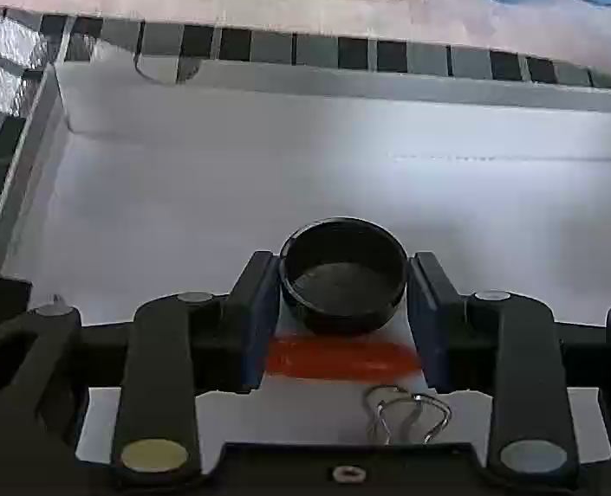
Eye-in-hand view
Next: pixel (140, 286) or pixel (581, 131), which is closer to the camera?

pixel (140, 286)

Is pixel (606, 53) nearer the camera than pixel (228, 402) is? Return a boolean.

false

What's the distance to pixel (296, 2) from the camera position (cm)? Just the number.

27.5

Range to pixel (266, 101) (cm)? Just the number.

19.6

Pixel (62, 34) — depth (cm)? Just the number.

23.2

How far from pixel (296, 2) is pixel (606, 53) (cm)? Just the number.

15.5

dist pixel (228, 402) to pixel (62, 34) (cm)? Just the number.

15.9

